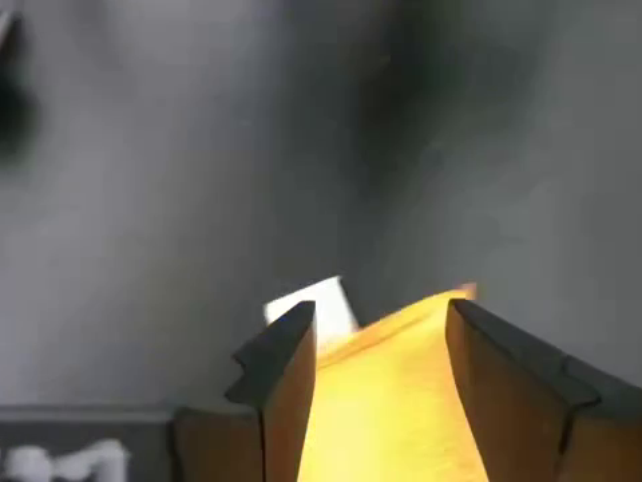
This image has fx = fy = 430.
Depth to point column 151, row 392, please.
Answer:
The camera is 13.6 cm from point column 151, row 392.
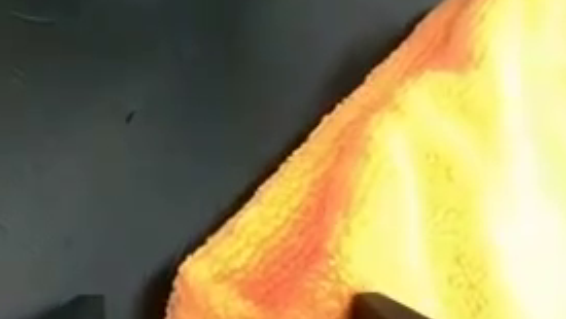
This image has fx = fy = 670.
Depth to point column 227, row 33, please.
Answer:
The camera is 14.0 cm from point column 227, row 33.
